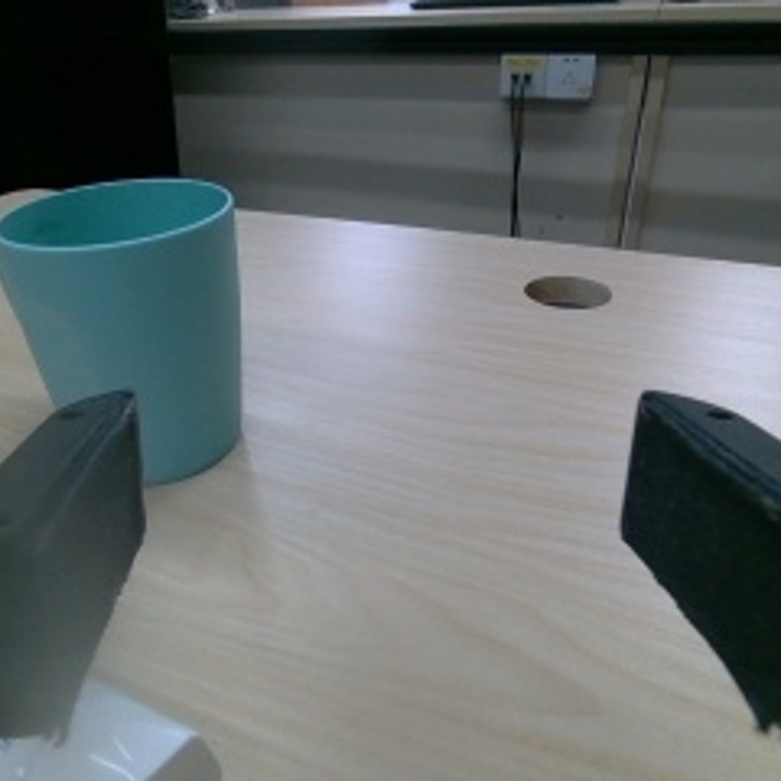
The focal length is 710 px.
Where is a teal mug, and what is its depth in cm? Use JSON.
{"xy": [112, 252], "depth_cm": 22.2}
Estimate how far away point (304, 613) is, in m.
0.22
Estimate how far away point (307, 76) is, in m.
1.55
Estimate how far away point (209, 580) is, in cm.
23.3
